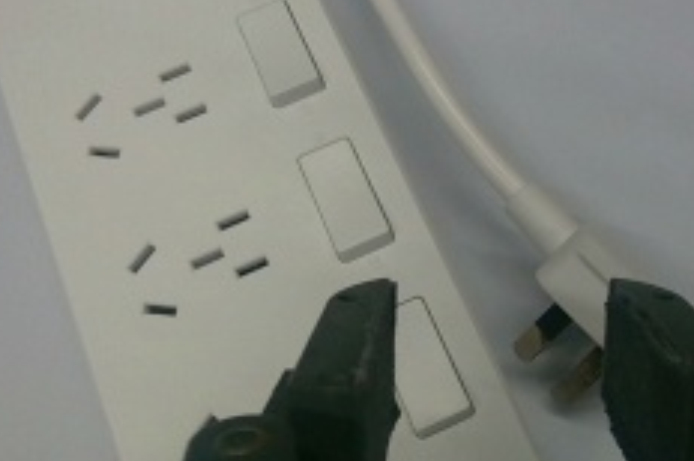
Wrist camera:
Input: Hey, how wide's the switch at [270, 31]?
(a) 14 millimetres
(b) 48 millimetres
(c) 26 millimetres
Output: (a) 14 millimetres
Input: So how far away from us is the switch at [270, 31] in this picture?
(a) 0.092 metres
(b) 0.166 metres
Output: (b) 0.166 metres
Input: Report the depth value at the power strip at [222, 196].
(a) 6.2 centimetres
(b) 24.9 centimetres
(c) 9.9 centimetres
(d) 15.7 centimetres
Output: (d) 15.7 centimetres
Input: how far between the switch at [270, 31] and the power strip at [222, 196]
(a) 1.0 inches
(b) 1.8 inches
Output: (b) 1.8 inches
